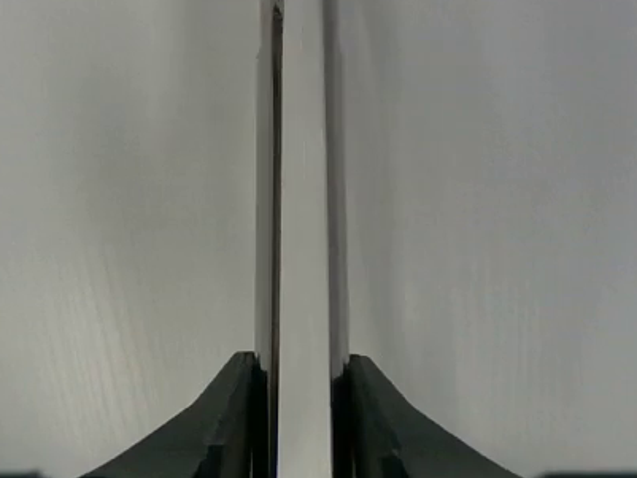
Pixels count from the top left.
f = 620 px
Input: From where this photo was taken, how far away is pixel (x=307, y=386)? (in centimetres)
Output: 20.8
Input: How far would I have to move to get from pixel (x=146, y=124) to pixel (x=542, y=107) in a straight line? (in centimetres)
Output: 12.3
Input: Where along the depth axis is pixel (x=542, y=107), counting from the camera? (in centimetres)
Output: 19.8
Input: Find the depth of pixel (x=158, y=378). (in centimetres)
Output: 20.6
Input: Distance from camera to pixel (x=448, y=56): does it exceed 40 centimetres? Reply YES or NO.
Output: NO
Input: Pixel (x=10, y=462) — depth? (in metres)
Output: 0.209
